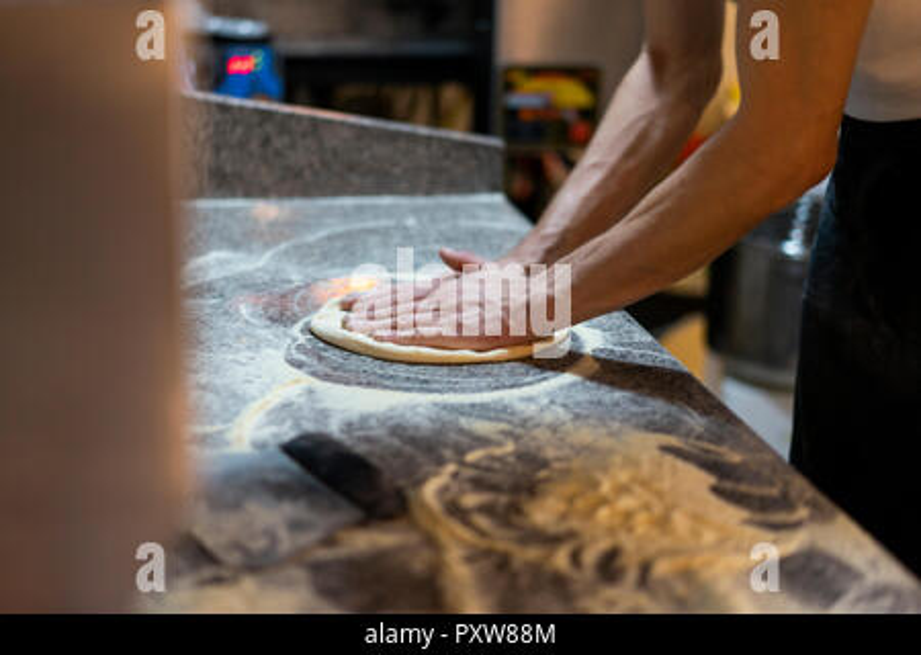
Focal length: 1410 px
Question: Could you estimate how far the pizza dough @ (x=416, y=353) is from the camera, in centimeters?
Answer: 132.1 centimeters

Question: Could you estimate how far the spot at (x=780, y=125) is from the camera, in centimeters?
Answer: 117.9 centimeters

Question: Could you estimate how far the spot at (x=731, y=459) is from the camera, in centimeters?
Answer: 112.2 centimeters

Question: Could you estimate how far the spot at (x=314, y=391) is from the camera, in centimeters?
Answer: 124.0 centimeters

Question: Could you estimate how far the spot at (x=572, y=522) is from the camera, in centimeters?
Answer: 104.1 centimeters

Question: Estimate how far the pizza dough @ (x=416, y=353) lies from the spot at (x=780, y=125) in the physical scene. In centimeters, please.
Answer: 39.1 centimeters

